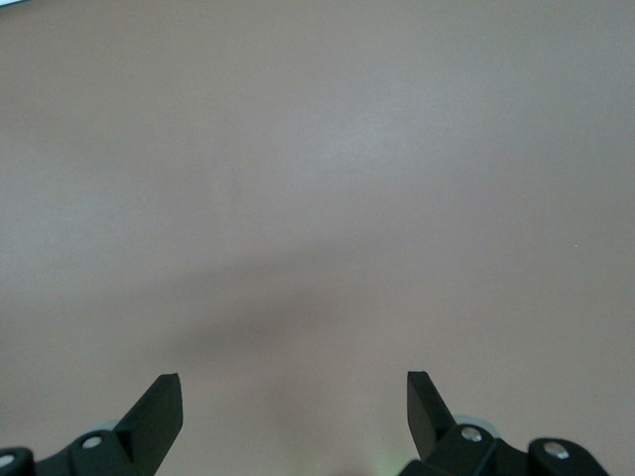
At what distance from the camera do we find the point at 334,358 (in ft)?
2.211

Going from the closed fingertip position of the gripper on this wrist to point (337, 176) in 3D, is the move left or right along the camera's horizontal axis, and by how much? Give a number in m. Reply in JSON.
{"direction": "right", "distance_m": 0.040}

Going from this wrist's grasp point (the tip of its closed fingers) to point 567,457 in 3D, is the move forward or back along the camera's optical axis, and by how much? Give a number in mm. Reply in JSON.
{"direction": "back", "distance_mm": 71}

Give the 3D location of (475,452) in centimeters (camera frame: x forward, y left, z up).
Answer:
(10.0, -4.1, -5.6)

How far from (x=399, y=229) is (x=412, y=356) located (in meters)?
0.224

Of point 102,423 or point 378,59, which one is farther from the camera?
point 102,423

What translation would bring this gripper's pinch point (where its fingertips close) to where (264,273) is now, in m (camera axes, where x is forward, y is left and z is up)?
(0.493, 0.084, 0.002)

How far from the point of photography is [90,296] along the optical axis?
66.9cm

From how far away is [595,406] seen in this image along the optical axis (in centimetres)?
67.1

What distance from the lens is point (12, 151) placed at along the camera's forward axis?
2.092 ft

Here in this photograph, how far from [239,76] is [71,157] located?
31.2cm

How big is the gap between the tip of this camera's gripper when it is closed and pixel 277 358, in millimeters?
538

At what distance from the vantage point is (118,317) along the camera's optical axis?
0.673 m

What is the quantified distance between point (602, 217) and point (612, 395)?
0.316 meters

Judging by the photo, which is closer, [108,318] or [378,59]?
[378,59]

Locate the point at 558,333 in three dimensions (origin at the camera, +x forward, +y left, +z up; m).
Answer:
(0.656, -0.411, -0.162)

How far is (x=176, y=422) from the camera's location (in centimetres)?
15.1

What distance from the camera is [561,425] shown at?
2.223 feet

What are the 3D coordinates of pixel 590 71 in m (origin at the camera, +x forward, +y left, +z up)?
(0.599, -0.426, 0.264)

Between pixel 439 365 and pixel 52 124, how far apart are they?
0.772 metres

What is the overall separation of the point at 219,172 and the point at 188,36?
21.9 cm

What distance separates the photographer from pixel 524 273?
2.114 ft

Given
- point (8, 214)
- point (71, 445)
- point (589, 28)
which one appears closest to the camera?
point (71, 445)

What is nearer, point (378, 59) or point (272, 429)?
point (378, 59)

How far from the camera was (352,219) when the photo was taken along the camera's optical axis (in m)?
0.643

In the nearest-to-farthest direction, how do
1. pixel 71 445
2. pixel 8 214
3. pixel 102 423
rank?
pixel 71 445, pixel 8 214, pixel 102 423

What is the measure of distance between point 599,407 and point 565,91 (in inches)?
21.47
